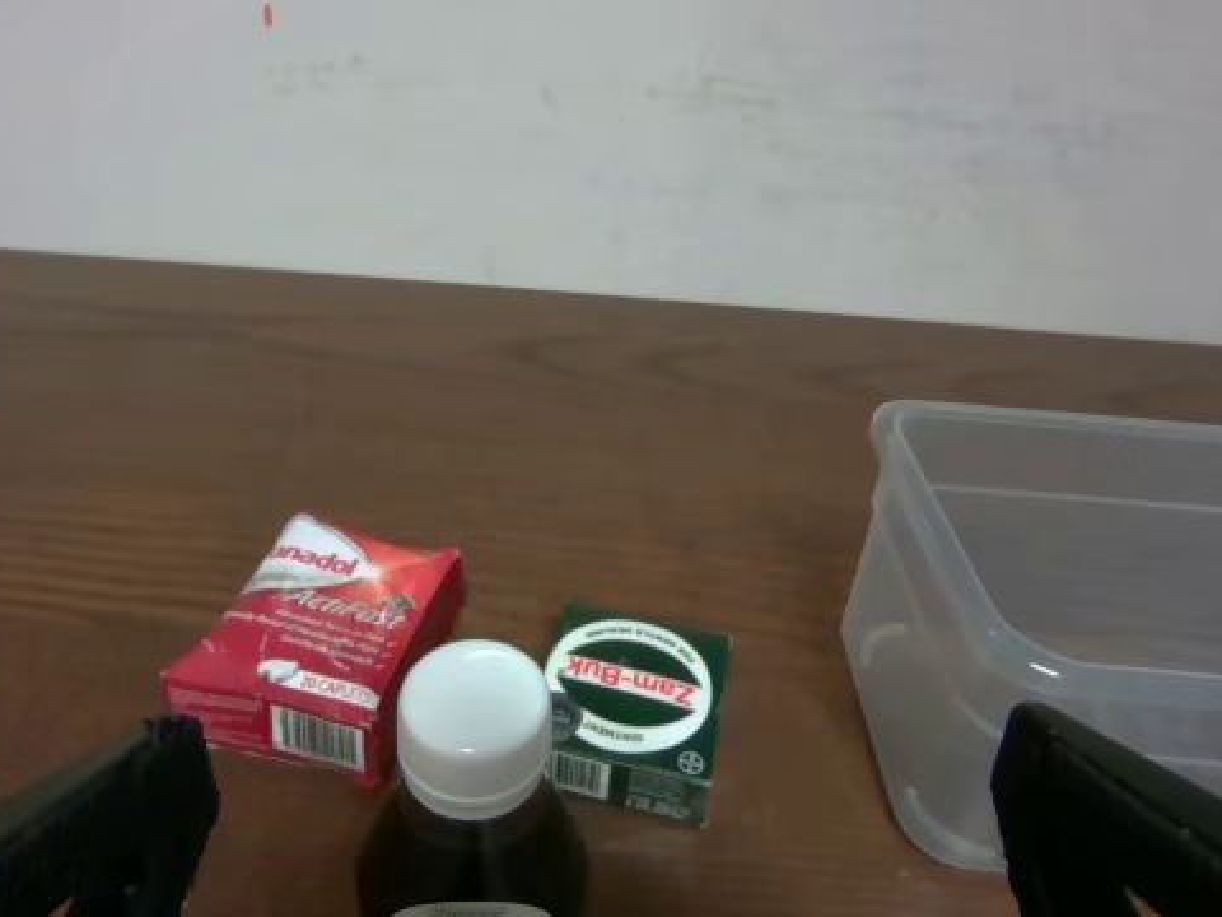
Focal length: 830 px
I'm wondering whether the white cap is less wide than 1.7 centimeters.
no
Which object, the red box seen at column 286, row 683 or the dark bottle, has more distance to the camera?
red box
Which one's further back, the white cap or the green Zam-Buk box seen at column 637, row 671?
green Zam-Buk box
